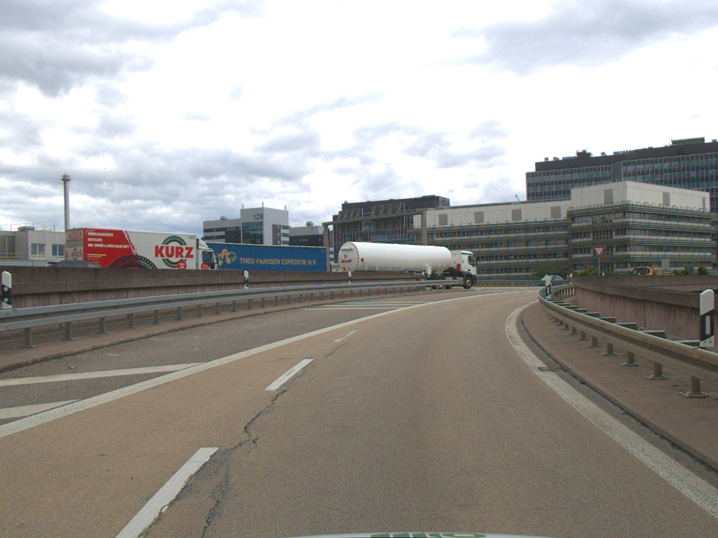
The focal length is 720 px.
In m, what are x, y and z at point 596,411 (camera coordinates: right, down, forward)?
(2.64, 1.51, 7.96)

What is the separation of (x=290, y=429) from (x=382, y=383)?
9.77 ft

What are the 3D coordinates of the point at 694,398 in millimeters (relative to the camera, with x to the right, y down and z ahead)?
(3776, 1387, 8001)

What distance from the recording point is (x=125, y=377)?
991 centimetres

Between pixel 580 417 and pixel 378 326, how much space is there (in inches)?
465

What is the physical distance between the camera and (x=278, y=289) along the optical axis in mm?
25751

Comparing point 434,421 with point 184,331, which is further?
point 184,331

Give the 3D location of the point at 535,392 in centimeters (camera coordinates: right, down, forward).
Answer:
(223, 150, 912)

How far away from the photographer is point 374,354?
13002 mm

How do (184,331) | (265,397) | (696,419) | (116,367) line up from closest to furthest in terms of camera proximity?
1. (696,419)
2. (265,397)
3. (116,367)
4. (184,331)

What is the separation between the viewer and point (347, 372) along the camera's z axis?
1073 centimetres

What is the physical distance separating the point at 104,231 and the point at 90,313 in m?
31.2

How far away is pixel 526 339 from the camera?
16.2 meters

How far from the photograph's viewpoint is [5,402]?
808 cm

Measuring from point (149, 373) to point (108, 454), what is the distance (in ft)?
14.6

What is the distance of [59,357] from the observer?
11707 millimetres

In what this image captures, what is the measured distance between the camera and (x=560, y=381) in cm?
1004

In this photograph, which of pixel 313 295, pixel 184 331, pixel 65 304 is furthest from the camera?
pixel 313 295

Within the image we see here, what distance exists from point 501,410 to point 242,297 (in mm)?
15460

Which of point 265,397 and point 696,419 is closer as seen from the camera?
point 696,419

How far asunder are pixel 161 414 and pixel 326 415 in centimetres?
170

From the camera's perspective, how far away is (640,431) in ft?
22.9

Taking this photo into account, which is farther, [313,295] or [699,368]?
[313,295]
